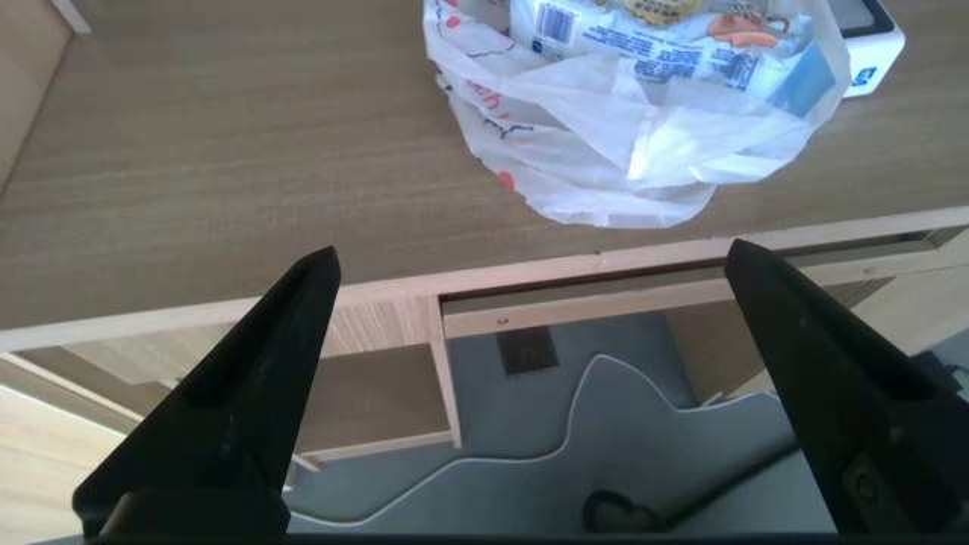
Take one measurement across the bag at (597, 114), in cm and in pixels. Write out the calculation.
Physical size ≈ 26.5 cm
Endpoints: (454, 114), (831, 114)
Size in pixels = 831 − 454 = 377 px
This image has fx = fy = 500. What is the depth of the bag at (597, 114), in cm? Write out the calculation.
Distance from the camera = focal length × physical size / size in pixels = 500 × 26.5 / 377 = 35.1 cm
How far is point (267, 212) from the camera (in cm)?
37.0
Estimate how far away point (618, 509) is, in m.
0.920
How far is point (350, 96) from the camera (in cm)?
43.8
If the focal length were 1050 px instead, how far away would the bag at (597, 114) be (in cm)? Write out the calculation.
Distance from the camera = focal length × physical size / size in pixels = 1050 × 26.5 / 377 = 73.8 cm
